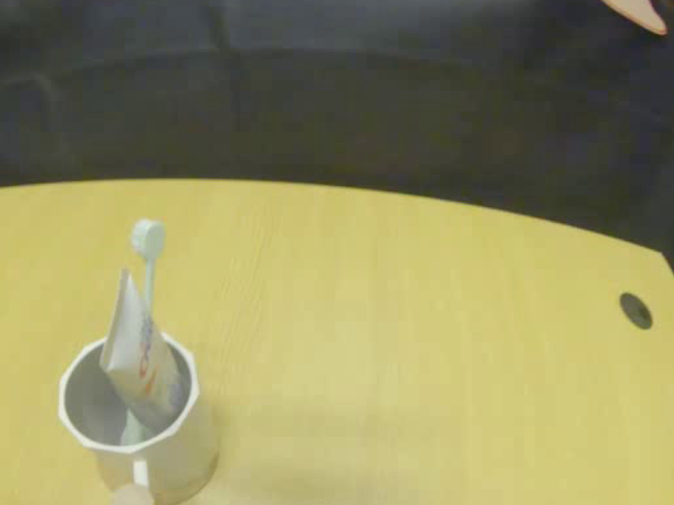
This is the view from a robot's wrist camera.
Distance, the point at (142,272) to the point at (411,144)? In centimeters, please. 36.5 cm.
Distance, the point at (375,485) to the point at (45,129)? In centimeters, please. 69.0 cm.
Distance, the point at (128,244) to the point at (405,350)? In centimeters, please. 31.4 cm.
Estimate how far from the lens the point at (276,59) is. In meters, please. 0.465 m.
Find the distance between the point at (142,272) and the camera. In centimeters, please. 39.3 cm.
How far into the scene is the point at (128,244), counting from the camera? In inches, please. 16.7 in.
